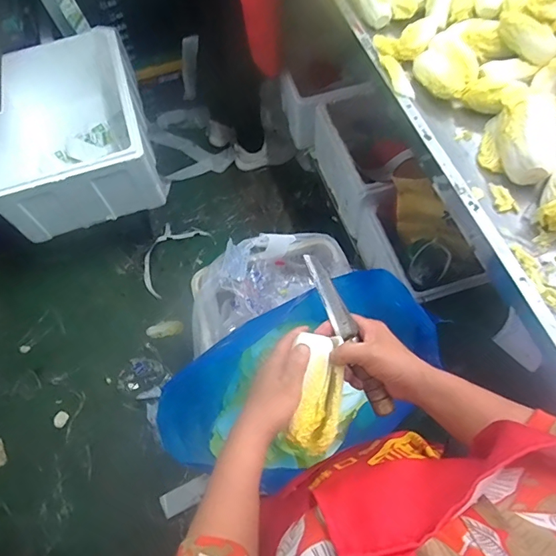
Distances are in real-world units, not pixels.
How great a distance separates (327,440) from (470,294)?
597 millimetres

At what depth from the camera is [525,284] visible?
1.955ft

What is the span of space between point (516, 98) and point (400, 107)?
17.3cm

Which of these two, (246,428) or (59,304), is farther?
(59,304)

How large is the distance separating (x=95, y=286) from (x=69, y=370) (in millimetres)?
308

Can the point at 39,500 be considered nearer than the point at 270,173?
Yes

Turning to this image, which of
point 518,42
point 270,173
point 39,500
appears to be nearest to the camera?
point 518,42

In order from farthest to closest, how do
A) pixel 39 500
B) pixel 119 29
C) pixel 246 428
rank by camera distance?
pixel 119 29, pixel 39 500, pixel 246 428

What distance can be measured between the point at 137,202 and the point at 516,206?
0.996 metres

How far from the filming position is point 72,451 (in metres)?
1.286

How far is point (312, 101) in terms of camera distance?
1288mm

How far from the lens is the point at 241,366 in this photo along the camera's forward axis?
0.880 meters

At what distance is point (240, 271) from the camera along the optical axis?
46.79 inches

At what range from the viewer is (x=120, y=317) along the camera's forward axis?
149.7 centimetres

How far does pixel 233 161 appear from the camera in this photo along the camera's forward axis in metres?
1.723

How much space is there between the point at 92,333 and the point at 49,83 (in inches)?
31.35

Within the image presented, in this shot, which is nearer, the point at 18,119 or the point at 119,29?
the point at 18,119

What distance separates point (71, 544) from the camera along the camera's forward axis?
117.6cm

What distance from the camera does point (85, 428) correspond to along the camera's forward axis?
4.333 feet

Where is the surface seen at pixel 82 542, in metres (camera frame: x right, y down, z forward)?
(-0.546, 0.739, 1.183)

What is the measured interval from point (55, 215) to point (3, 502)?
84.3cm

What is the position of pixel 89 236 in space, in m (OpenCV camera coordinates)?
(-0.706, -0.154, 1.615)

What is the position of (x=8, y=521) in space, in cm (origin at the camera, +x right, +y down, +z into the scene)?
(-76.6, 69.2, 120.3)
